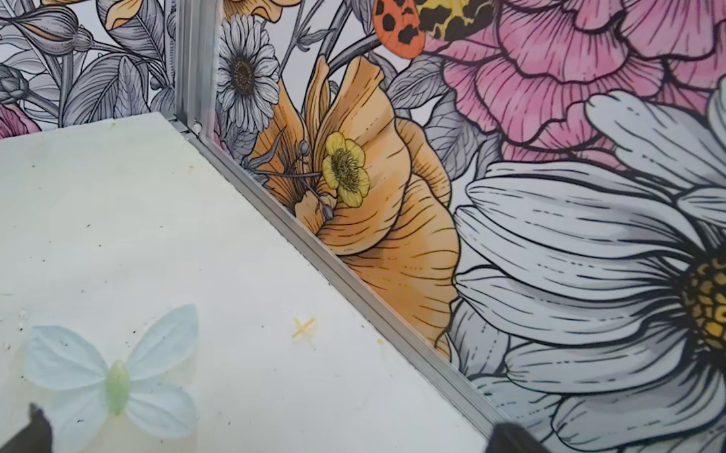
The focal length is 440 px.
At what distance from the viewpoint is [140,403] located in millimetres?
236

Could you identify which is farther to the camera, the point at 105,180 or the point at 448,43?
the point at 105,180

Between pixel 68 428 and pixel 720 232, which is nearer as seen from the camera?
pixel 68 428

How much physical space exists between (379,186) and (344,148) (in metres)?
0.048

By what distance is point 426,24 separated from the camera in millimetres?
316

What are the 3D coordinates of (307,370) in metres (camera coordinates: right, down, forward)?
(-0.038, 0.086, 0.287)

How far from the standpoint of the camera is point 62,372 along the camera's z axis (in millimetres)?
231

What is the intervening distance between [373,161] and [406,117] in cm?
4.9

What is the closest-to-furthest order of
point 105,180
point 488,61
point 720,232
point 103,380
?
point 103,380, point 720,232, point 488,61, point 105,180

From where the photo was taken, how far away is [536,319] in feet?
1.091

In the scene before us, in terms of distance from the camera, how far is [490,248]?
338mm

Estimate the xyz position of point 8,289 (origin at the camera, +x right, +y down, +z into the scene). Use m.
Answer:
(-0.234, 0.041, 0.256)

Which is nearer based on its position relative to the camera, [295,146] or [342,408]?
[342,408]

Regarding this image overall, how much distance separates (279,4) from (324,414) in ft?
1.088

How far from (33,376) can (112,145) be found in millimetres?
243

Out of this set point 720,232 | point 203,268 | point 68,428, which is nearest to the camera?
point 68,428

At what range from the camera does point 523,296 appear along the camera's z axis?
0.333 metres

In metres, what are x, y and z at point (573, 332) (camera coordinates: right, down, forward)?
(0.127, 0.061, 0.319)

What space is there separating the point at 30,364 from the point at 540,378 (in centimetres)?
32.9

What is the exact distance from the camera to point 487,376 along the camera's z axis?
372mm

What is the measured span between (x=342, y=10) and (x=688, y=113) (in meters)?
0.230

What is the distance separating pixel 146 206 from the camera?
352 millimetres

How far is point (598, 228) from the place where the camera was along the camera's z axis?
0.290 meters
